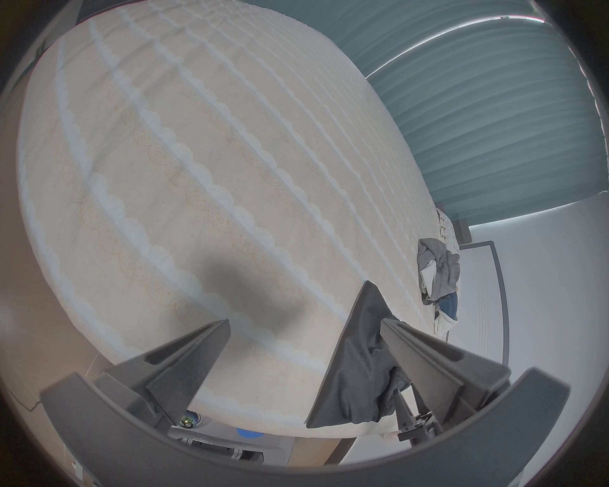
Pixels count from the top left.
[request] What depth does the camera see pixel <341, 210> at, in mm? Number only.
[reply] 252
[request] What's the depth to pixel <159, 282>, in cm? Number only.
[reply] 10
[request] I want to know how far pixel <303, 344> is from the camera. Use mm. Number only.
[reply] 171
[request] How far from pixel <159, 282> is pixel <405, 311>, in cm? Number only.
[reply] 48
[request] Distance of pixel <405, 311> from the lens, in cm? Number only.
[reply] 37
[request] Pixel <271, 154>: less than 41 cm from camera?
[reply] yep
